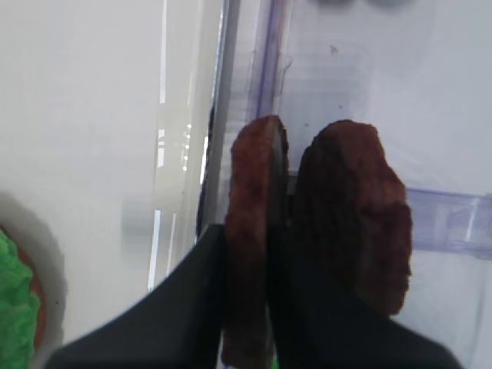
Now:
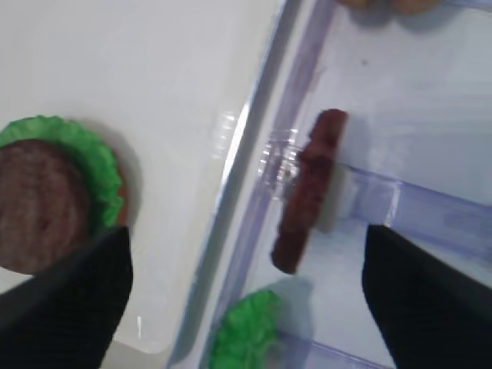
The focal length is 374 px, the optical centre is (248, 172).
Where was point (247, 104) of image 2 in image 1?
[201, 123]
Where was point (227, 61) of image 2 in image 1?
[161, 67]
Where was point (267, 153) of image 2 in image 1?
hidden
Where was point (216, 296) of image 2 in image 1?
out of view
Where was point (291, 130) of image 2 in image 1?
hidden
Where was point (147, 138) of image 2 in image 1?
[56, 195]
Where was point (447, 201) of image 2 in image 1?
[443, 196]
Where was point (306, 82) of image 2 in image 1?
[270, 84]
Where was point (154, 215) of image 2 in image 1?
[90, 300]
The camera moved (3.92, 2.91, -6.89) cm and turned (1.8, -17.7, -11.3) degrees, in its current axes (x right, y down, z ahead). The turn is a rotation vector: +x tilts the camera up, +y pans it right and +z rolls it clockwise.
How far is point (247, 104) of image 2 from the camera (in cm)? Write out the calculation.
In image 1: (201, 123)
Lens distortion: small
Without the rotation = (201, 123) rotated by (-1.8, 17.7, 11.3) degrees = (326, 138)
Parallax in x = 326 − 247 = 79 px
Pixels from centre = 326 − 248 = 78 px
Depth = (focal length × move right − pixels from centre × move ahead) / parallax = (374 × 3.92 − 78 × (-6.89)) / 79 = (1466.08 − (-537.42)) / 79 = 2003.5 / 79 = 25.4 cm
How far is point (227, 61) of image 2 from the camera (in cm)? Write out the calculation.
In image 1: (161, 67)
Lens distortion: small
Without the rotation = (161, 67) rotated by (-1.8, 17.7, 11.3) degrees = (298, 78)
Parallax in x = 298 − 227 = 71 px
Pixels from centre = 298 − 248 = 50 px
Depth = (focal length × move right − pixels from centre × move ahead) / parallax = (374 × 3.92 − 50 × (-6.89)) / 71 = (1466.08 − (-344.5)) / 71 = 1810.58 / 71 = 25.5 cm
